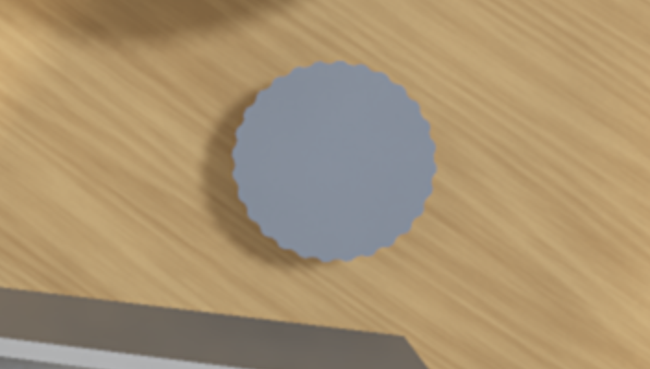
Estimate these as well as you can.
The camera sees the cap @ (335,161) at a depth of 0.181 metres.
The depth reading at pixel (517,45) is 0.195 metres.
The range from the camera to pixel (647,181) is 0.197 metres.
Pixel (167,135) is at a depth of 0.191 metres.
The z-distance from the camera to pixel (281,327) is 0.186 metres.
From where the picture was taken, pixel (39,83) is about 0.190 metres away.
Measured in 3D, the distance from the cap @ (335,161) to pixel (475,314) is 0.043 metres.
